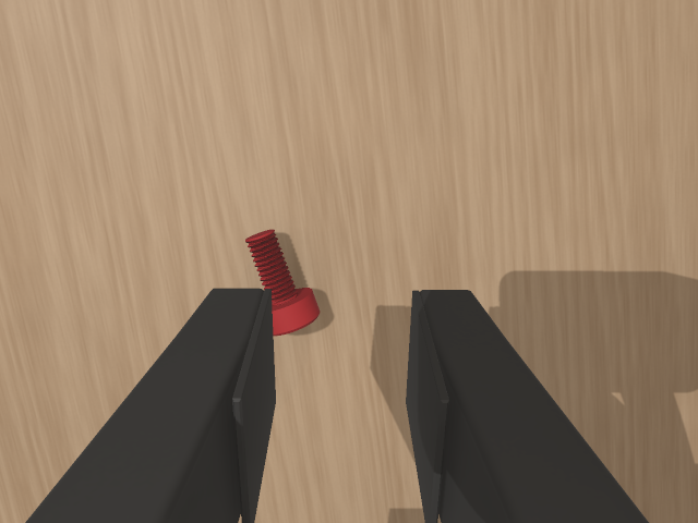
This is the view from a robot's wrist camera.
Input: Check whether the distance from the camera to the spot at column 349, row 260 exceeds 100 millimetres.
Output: Yes
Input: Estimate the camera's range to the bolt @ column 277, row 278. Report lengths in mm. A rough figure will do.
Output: 179 millimetres
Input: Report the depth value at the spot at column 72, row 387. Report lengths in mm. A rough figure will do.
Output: 196 millimetres
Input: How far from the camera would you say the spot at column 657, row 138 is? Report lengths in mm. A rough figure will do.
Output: 191 millimetres
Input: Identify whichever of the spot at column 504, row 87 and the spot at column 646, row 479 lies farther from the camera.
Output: The spot at column 646, row 479
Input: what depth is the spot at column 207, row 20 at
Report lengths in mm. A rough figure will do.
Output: 175 millimetres
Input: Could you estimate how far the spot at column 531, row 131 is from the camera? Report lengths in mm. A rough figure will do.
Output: 188 millimetres
